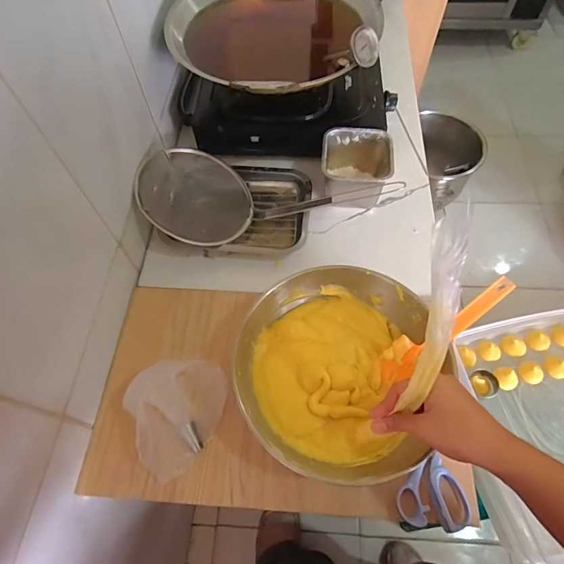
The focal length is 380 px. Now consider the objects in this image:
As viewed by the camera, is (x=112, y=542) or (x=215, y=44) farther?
(x=215, y=44)

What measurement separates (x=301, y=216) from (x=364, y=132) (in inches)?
7.10

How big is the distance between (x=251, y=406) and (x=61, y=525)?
274 millimetres

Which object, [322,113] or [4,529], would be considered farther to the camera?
[322,113]

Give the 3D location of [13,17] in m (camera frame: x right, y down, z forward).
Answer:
(-0.244, -0.240, 0.346)

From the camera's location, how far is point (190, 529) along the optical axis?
104.0 centimetres

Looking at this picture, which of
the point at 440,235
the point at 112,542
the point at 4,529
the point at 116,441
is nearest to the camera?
the point at 440,235

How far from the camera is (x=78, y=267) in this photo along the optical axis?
0.47 meters

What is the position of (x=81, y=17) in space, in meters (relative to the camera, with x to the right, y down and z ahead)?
(-0.236, -0.311, 0.448)

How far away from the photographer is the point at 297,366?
505 millimetres

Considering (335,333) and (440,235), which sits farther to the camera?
(335,333)

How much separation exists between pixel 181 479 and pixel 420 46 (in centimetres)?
130.0

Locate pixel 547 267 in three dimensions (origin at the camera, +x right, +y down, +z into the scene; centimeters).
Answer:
(99.8, -5.5, 143.3)

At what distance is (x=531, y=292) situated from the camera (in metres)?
1.49

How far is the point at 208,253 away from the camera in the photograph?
2.141 feet

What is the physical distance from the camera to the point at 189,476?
48.5 centimetres

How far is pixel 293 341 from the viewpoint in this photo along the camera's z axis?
0.53 metres

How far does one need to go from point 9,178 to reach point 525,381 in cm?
82.2

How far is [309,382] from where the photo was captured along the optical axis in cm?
49.2

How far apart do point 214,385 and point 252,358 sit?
73 mm

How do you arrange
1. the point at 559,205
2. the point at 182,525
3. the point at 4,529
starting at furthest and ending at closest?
1. the point at 559,205
2. the point at 182,525
3. the point at 4,529

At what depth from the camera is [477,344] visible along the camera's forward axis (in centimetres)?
73.1

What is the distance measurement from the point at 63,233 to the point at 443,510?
553 millimetres
